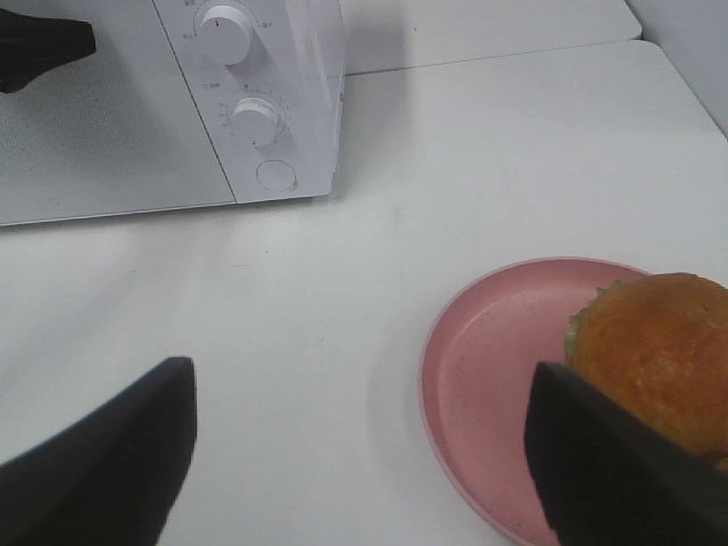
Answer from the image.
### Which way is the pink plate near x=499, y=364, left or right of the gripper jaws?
For the pink plate near x=499, y=364, it's right.

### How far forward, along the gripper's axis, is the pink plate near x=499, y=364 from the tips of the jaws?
The pink plate near x=499, y=364 is 23.2 centimeters ahead.

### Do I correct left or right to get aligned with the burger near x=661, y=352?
right

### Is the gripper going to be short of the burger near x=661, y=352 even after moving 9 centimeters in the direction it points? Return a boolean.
True

